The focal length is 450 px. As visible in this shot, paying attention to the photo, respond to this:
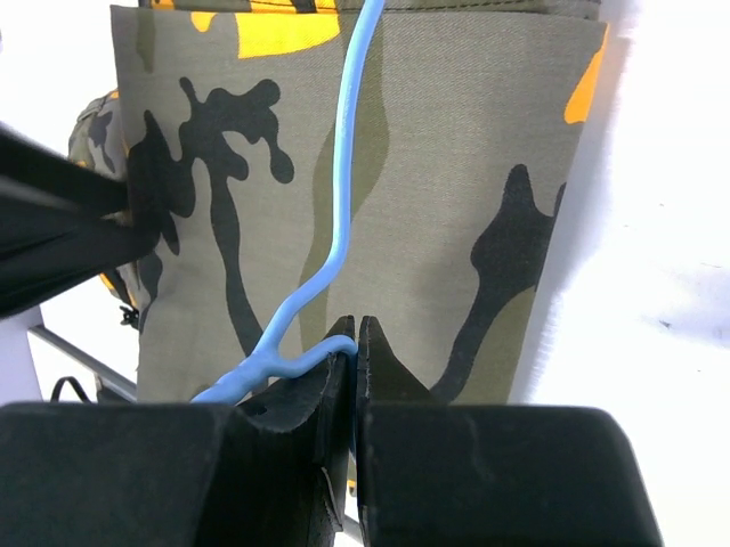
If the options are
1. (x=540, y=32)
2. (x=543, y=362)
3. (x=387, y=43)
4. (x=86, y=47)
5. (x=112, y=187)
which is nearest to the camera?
(x=540, y=32)

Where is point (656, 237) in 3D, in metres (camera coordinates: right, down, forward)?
(0.105, -0.012, 0.164)

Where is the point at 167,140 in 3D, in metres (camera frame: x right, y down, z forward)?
(-0.113, -0.071, 0.242)

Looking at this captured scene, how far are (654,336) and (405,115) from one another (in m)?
0.13

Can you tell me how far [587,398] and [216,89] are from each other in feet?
0.73

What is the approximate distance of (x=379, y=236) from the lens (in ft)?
0.65

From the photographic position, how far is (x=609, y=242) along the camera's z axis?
17.4 centimetres

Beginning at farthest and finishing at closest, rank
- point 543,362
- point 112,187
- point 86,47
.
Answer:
1. point 86,47
2. point 112,187
3. point 543,362

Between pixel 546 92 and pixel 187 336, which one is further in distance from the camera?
pixel 187 336

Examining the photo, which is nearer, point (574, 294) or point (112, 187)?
point (574, 294)

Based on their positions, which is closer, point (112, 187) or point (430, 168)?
point (430, 168)

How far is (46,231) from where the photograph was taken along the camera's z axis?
20.3cm

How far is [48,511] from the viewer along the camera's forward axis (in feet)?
0.10

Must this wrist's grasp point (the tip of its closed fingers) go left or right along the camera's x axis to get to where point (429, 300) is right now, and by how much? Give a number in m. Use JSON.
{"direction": "right", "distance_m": 0.030}

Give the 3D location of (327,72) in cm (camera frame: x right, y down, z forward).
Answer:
(-1.9, -8.2, 18.3)

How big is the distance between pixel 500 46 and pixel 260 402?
0.457 ft

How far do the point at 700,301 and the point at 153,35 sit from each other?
0.27 m

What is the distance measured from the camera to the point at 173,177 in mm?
249

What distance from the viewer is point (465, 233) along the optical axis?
0.18 m

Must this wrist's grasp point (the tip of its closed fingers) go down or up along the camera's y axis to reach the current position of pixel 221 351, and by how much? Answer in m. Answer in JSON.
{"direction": "down", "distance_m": 0.032}

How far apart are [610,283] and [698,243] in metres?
0.03

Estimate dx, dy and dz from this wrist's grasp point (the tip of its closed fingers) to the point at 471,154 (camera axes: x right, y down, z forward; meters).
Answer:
(0.042, -0.063, 0.021)

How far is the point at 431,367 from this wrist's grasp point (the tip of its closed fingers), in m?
0.07

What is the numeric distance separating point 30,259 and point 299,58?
153mm

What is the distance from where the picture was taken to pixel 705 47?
0.469ft

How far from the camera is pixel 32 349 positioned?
604 mm

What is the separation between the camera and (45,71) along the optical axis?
0.39 meters
